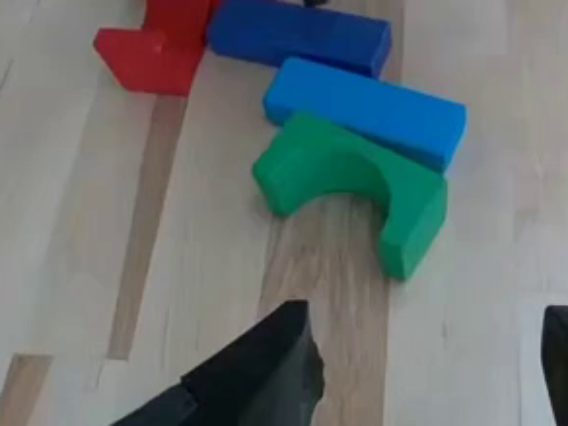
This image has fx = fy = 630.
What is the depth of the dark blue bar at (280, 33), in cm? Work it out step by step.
Actual span: about 7.8 cm
Edges: (213, 21), (388, 54)
Span in the image = sqrt((388 - 213)^2 + (54 - 21)^2) = 178 px
Depth = focal length * actual span / span in the image = 630 * 7.8 / 178 = 27.6 cm
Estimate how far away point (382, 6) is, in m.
0.280
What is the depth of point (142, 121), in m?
0.264
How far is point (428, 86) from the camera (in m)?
0.257
